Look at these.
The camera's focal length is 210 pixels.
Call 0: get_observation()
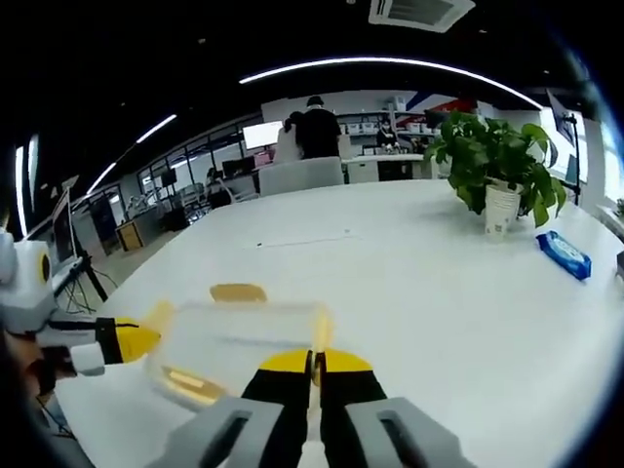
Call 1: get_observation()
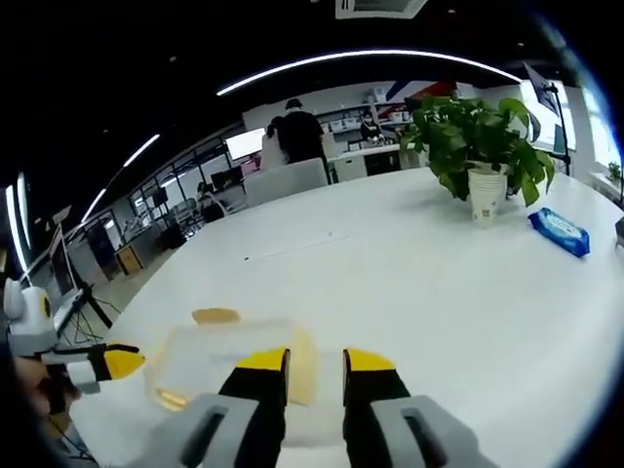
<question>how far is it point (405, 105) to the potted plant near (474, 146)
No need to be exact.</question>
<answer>roughly 3.47m</answer>
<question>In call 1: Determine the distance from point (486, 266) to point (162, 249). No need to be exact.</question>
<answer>roughly 5.16m</answer>
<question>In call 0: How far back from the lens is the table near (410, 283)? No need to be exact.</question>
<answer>roughly 0.28m</answer>
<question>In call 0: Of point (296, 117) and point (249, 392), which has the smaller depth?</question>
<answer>point (249, 392)</answer>
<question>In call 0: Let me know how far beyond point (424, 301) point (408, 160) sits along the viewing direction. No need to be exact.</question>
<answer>roughly 2.18m</answer>
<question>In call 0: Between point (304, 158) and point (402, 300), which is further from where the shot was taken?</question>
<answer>point (304, 158)</answer>
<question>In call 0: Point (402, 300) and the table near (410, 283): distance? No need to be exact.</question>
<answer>roughly 0.04m</answer>
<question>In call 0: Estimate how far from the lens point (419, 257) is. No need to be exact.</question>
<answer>roughly 0.33m</answer>
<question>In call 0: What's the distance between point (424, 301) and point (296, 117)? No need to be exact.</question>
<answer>roughly 2.07m</answer>
